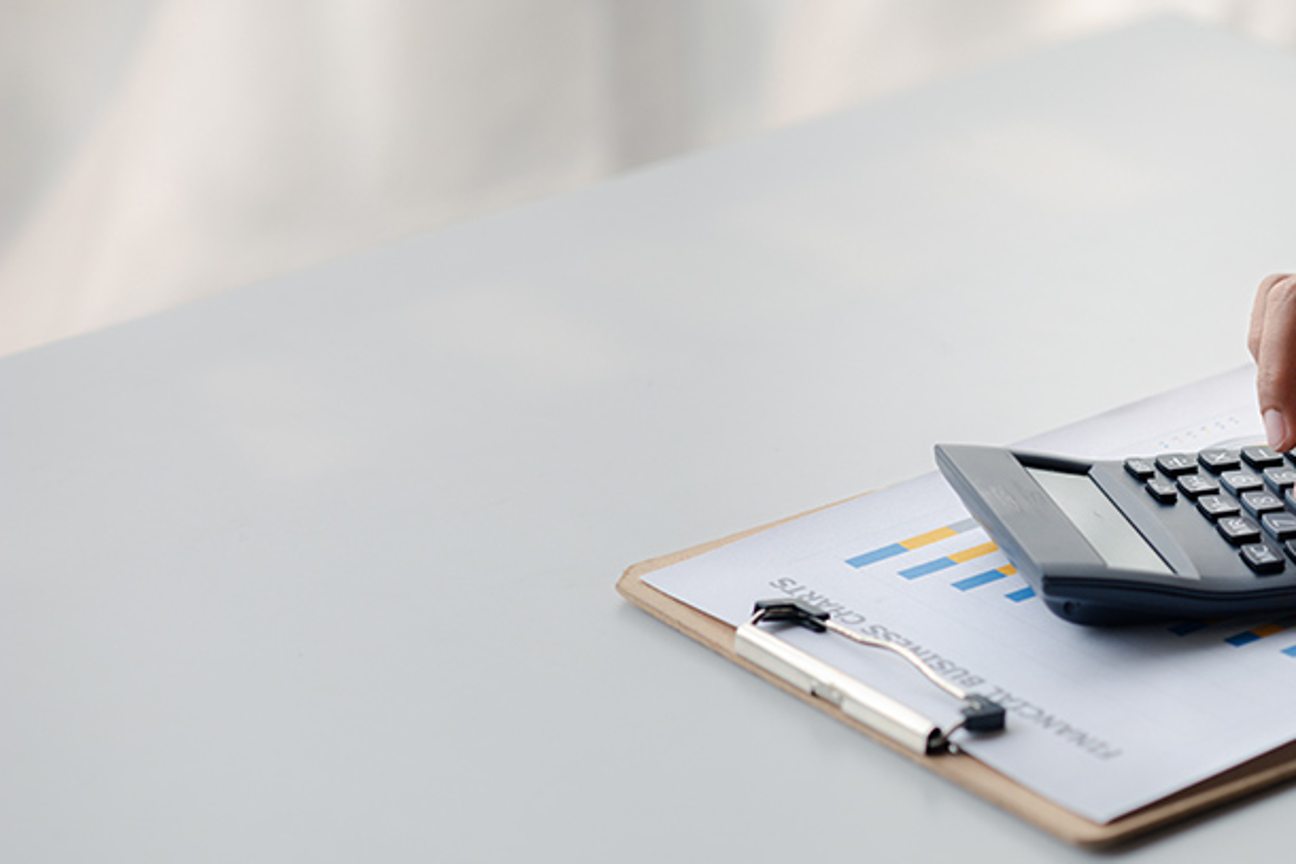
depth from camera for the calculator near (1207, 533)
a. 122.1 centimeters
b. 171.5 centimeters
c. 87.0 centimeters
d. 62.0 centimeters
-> c
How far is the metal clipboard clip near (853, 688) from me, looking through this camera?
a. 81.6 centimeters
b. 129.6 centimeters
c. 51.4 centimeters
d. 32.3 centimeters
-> a
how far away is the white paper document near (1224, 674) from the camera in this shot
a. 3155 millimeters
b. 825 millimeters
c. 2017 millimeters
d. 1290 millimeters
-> b
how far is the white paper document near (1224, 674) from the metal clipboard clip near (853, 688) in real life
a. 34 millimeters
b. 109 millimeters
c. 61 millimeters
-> b
